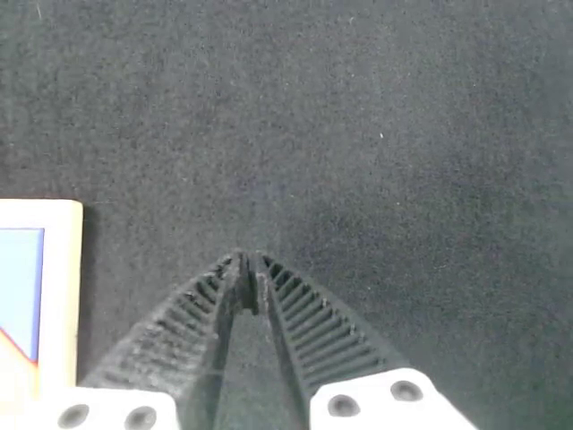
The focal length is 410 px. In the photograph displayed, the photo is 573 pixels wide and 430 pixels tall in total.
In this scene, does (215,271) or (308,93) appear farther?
(308,93)

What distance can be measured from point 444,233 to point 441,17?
0.283 feet

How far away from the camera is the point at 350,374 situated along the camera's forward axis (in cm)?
8.4

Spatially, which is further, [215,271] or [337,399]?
[215,271]

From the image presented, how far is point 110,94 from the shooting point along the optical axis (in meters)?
0.163

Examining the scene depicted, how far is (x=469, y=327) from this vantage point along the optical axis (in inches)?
6.08

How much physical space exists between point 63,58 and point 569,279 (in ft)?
0.709

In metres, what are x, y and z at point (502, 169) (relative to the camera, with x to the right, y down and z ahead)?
(0.086, -0.015, 0.159)

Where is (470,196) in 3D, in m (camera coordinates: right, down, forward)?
(0.073, -0.005, 0.158)

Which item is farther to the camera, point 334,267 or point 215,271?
point 334,267

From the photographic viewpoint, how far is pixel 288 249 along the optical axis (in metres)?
0.157

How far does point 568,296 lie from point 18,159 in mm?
219

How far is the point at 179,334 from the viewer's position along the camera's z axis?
92 millimetres

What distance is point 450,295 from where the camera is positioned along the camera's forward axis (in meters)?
0.155

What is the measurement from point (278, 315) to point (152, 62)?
118mm

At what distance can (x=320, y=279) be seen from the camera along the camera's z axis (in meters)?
0.156

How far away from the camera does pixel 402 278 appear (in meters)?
0.156

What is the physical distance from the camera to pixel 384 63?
0.533 ft

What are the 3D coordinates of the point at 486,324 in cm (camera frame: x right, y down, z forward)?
(7.8, 4.4, 15.4)

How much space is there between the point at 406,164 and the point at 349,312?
81 millimetres

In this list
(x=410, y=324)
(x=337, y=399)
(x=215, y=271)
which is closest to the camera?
(x=337, y=399)

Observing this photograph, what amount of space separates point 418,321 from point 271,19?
0.132 meters

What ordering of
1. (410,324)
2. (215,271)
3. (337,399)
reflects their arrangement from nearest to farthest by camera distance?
1. (337,399)
2. (215,271)
3. (410,324)
